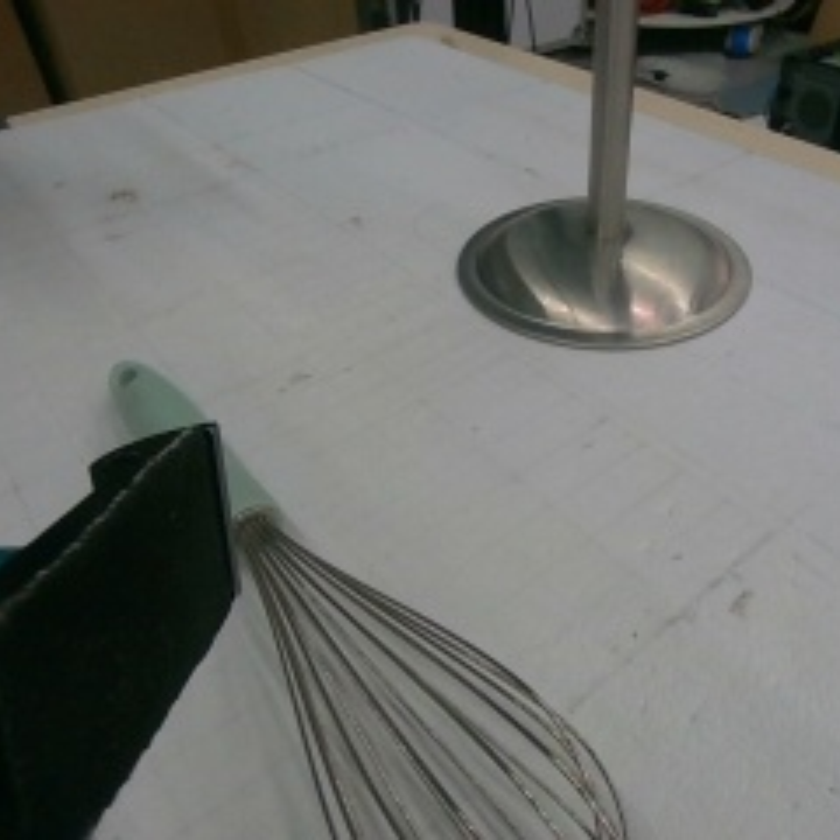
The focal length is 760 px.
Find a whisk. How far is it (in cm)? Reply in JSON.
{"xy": [446, 757], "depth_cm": 20.2}
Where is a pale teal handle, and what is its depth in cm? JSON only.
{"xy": [159, 411], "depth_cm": 28.4}
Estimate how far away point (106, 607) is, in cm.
6.5
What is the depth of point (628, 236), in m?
0.40
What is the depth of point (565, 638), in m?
0.23
